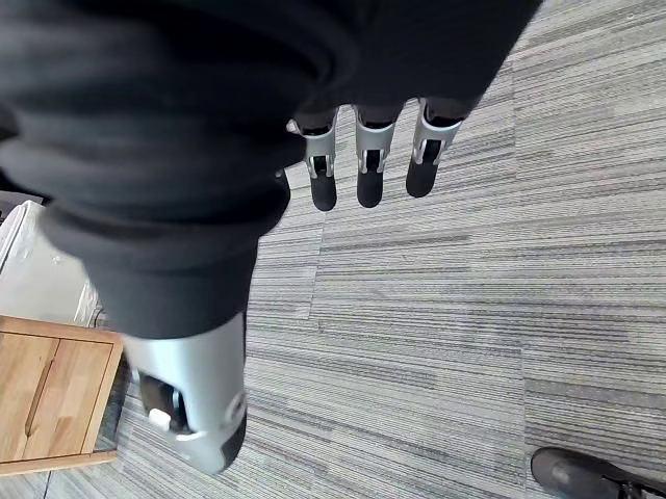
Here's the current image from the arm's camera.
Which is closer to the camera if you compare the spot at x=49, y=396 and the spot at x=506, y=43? the spot at x=506, y=43
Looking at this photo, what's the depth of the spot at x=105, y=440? 41.1in
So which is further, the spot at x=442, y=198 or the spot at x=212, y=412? the spot at x=442, y=198
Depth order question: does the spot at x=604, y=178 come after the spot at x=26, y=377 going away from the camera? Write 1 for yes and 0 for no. 0
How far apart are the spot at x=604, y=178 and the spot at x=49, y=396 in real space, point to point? 52.5in
